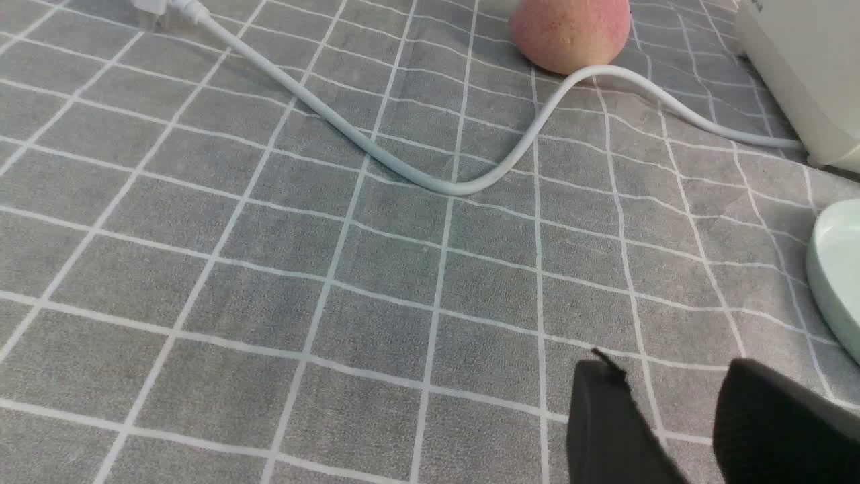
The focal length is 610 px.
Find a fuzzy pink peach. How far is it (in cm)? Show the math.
Position in the image: (571, 33)
Endpoints: (512, 37), (627, 37)
Size in the image = 627 - 512 = 115 px
Actual size ≈ 7.5 cm
Distance = focal length × actual size / size in the image = 610 × 7.5 / 115 = 39.8 cm
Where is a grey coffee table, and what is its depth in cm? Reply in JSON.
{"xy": [269, 269], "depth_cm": 23.3}
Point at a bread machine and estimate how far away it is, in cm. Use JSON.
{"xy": [807, 68], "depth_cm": 44.5}
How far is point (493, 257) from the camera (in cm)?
27.5
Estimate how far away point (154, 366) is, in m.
0.197
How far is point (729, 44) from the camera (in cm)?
55.5
